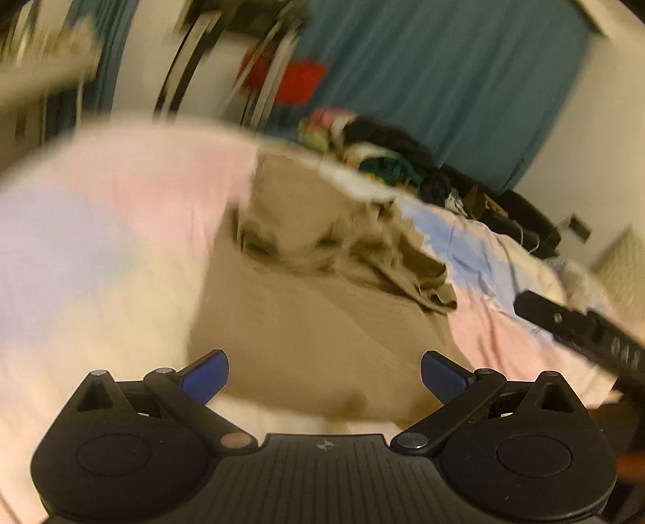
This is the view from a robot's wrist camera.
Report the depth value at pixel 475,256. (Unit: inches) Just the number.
23.9
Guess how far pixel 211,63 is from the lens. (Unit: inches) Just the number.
47.0
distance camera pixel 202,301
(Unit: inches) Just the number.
9.9
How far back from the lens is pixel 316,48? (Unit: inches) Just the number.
45.7
